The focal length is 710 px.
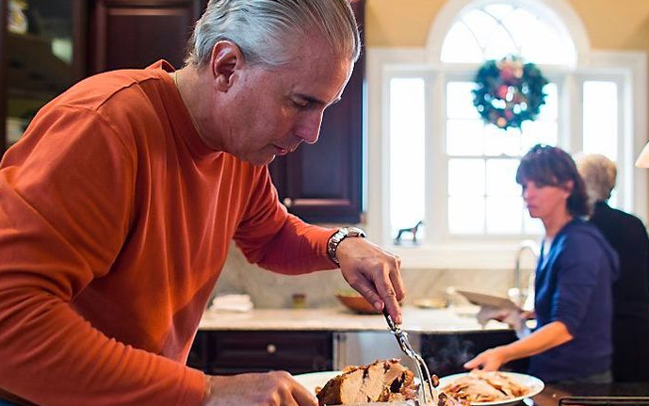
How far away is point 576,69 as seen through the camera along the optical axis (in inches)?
163

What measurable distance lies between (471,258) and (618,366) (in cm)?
125

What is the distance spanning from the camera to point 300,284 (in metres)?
3.91

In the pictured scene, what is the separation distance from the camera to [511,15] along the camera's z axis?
4203 mm

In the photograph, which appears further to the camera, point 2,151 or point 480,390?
point 2,151

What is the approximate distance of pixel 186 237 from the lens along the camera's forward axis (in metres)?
1.15

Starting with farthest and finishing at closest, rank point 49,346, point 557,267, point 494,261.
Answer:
point 494,261, point 557,267, point 49,346

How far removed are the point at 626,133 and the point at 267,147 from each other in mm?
3516

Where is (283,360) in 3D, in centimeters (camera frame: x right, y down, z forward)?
(-19, 71, 318)

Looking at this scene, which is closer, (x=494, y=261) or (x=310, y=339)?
(x=310, y=339)

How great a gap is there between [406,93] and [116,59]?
1622 mm

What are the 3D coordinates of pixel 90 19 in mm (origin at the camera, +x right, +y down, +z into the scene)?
(-1168, -917, 3589)

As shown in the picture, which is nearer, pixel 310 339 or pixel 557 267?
pixel 557 267

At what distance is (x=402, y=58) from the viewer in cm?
406

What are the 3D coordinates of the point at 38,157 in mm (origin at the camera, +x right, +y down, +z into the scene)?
(-356, -56, 887)

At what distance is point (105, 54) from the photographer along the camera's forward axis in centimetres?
360

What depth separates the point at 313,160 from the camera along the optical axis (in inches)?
143

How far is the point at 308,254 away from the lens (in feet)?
5.02

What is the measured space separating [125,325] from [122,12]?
2850mm

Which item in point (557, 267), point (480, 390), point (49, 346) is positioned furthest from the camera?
point (557, 267)

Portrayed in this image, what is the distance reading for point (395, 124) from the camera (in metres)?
4.15

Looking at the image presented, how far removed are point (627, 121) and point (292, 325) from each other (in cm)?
235

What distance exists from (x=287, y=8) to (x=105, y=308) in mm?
517
